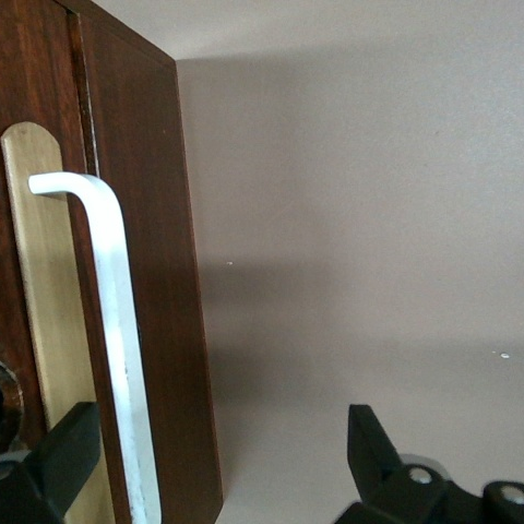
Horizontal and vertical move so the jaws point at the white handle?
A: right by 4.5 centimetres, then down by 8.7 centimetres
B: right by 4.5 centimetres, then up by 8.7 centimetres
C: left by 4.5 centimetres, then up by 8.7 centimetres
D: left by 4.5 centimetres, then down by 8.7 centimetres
C: left by 4.5 centimetres, then up by 8.7 centimetres
